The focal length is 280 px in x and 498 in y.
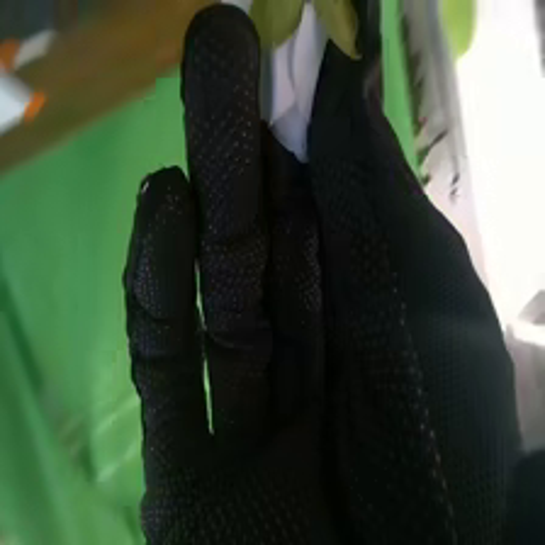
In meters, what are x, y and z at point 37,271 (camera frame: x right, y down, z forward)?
(-0.300, 0.000, 0.345)

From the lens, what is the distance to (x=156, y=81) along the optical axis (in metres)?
0.343

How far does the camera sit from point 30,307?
13.63 inches

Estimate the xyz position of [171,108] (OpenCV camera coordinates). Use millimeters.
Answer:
(-139, -123, 367)

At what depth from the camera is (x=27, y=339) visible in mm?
348

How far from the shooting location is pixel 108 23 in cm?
23.1

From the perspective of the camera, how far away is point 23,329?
0.345 meters

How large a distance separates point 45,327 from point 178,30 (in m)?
0.278

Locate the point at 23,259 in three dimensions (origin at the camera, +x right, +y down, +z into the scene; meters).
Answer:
(-0.312, -0.008, 0.337)

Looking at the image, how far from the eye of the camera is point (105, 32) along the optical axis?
237 mm

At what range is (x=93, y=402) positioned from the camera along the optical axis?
1.235ft

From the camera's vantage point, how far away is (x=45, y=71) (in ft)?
0.766

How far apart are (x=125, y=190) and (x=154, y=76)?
97mm

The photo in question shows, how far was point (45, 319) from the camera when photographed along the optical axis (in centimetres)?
35.3

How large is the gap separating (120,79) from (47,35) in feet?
0.292

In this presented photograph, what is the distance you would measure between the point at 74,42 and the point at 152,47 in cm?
7.3
